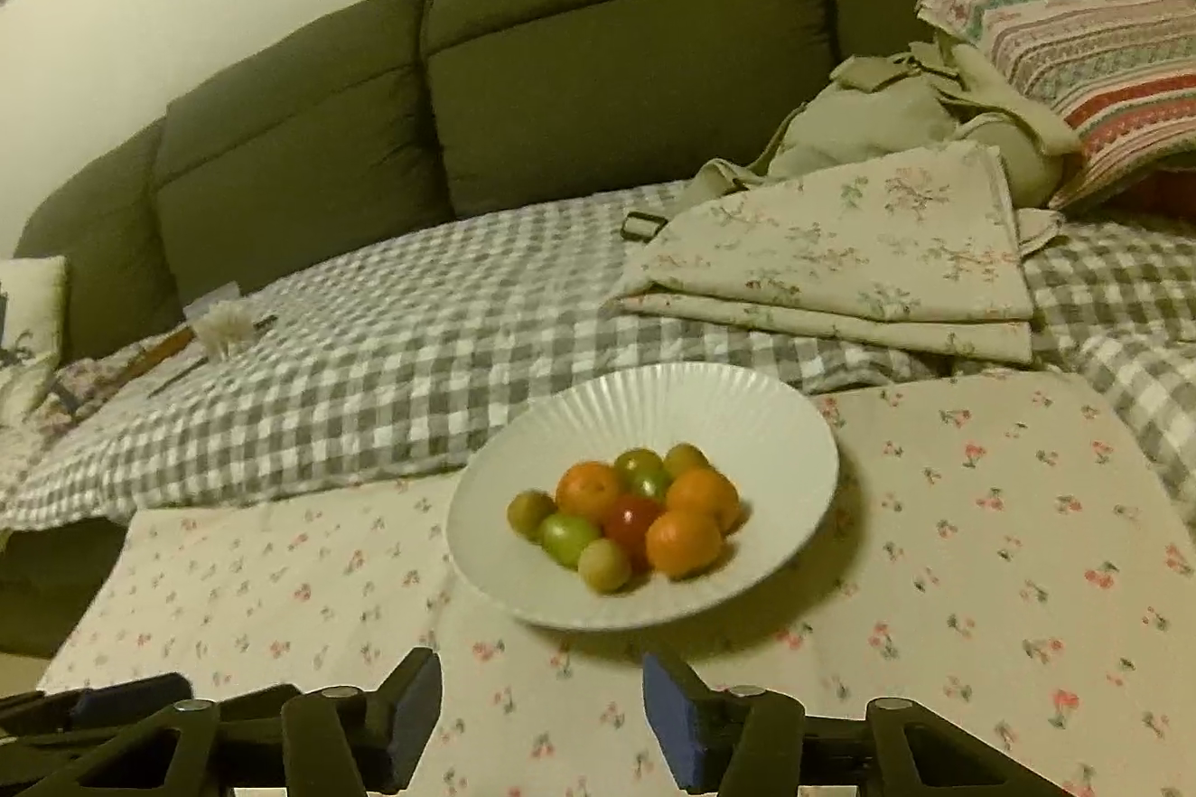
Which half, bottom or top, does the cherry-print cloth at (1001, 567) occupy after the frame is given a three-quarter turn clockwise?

top

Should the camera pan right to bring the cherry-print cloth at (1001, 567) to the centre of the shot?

yes

